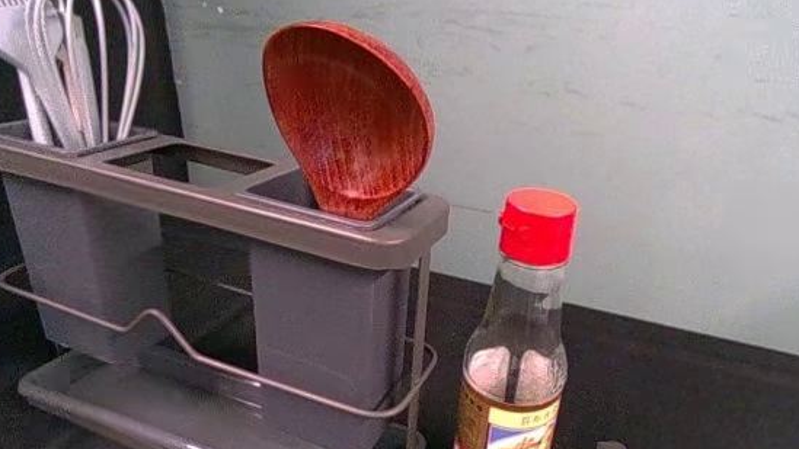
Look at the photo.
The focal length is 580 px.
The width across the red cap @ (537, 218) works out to three centimetres.
